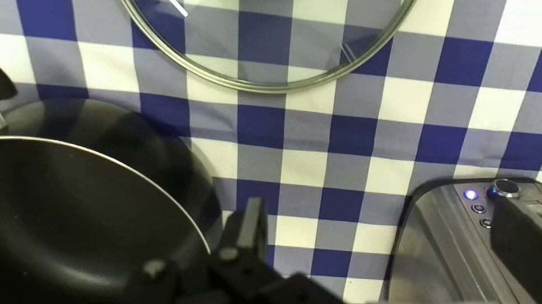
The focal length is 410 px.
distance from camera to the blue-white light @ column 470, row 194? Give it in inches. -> The blue-white light @ column 470, row 194 sits about 15 in away.
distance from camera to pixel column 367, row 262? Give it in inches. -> Pixel column 367, row 262 sits about 18 in away.
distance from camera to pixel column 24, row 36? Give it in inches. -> Pixel column 24, row 36 sits about 14 in away.
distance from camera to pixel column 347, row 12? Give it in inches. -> Pixel column 347, row 12 sits about 13 in away.
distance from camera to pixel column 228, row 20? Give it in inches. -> Pixel column 228, row 20 sits about 14 in away.
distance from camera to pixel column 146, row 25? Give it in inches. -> Pixel column 146, row 25 sits about 14 in away.
